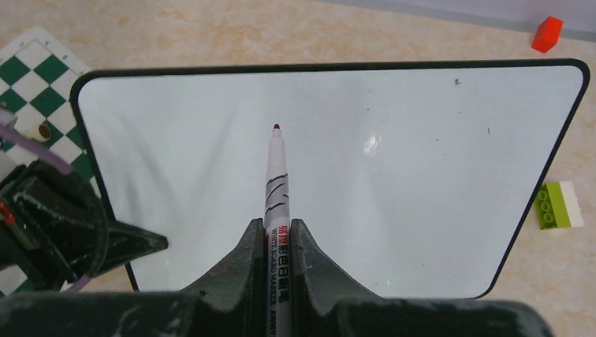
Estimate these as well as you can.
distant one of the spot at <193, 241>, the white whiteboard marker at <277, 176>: The spot at <193, 241>.
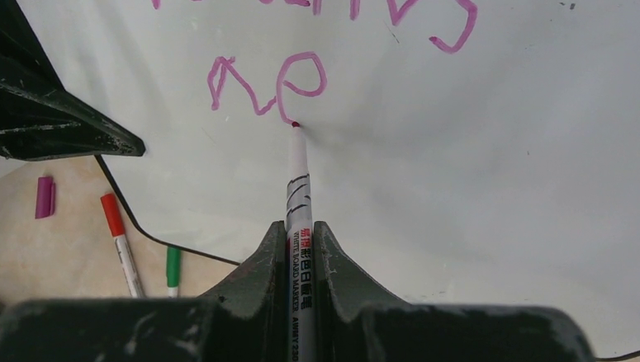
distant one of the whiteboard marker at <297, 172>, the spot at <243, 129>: The spot at <243, 129>.
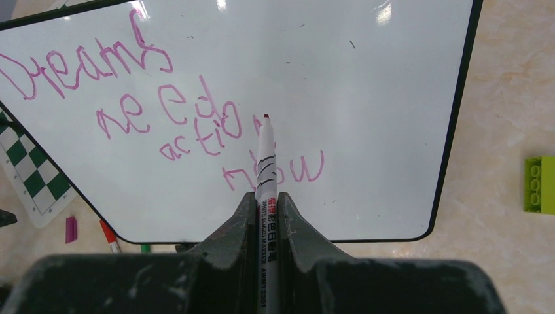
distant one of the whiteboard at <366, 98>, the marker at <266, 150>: The whiteboard.
